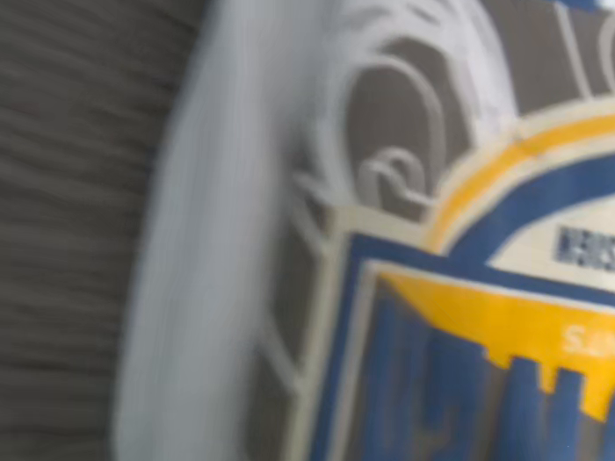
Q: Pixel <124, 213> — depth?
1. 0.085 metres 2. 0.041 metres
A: 1
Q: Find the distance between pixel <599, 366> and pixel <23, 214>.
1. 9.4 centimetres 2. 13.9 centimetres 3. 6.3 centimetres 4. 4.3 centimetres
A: 1
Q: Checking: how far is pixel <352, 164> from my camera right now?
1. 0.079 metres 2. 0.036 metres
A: 1
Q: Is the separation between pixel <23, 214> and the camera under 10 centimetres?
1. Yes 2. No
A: 1
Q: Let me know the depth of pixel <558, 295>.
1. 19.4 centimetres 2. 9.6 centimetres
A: 2
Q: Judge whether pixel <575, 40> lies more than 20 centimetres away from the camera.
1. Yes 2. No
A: 2
